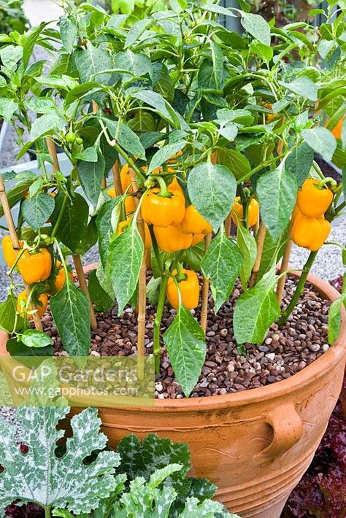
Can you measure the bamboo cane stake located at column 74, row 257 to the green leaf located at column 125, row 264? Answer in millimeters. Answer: 300 mm
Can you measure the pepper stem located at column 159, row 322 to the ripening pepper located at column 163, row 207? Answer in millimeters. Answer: 281 mm
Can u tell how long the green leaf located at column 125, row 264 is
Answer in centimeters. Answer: 14.0 cm
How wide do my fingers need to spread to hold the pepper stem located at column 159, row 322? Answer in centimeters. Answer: 1.1 cm
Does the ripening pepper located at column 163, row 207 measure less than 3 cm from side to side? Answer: No
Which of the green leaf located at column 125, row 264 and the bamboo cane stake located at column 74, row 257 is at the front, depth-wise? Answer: The green leaf
